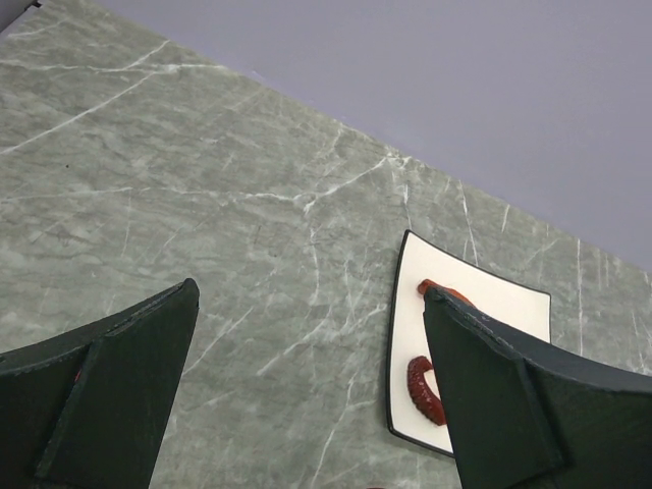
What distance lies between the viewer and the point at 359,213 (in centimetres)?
45.6

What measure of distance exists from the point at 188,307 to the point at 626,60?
1.664ft

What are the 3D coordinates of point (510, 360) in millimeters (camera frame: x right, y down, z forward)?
(38, 23, 80)

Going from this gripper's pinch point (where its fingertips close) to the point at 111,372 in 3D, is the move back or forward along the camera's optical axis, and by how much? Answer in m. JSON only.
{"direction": "back", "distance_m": 0.057}

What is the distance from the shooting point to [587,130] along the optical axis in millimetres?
495

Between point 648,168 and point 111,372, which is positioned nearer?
point 111,372

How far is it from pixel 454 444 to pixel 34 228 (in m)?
0.33

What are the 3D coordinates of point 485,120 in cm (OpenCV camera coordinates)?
(20.5, -16.1, 50.5)

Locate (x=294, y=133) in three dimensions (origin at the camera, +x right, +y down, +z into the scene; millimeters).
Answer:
(-35, -134, 471)

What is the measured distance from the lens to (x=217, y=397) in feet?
0.99

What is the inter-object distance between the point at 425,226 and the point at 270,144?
0.21 m

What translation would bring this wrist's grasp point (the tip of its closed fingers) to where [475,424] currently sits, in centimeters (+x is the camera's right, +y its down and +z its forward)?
(4.3, 2.6, -5.1)

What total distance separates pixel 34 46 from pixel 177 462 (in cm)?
39.7

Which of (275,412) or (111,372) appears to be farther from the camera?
(275,412)

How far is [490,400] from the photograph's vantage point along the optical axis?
0.09 m

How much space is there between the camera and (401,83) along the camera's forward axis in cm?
47.8

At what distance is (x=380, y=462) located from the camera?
0.33 meters

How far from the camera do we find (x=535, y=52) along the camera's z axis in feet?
1.39

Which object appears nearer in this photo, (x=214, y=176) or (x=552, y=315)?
(x=214, y=176)

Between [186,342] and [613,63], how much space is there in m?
0.51

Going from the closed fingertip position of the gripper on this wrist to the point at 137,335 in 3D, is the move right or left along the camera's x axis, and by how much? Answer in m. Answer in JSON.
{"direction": "left", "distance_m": 0.043}

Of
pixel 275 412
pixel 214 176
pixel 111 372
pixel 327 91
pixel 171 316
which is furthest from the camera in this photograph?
pixel 327 91

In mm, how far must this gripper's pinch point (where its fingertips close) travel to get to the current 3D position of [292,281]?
230

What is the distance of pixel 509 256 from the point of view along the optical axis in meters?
0.54

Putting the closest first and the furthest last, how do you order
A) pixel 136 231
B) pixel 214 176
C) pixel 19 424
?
pixel 19 424
pixel 136 231
pixel 214 176

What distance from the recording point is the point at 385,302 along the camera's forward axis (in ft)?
1.35

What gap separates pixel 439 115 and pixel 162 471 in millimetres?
475
